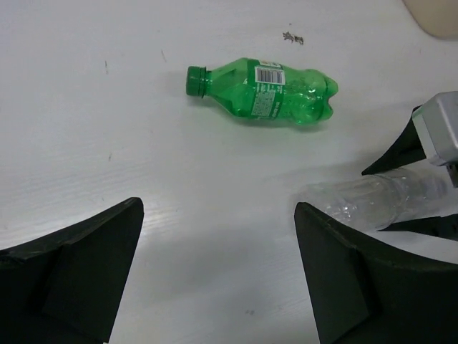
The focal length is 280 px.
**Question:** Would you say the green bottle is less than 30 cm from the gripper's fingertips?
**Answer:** Yes

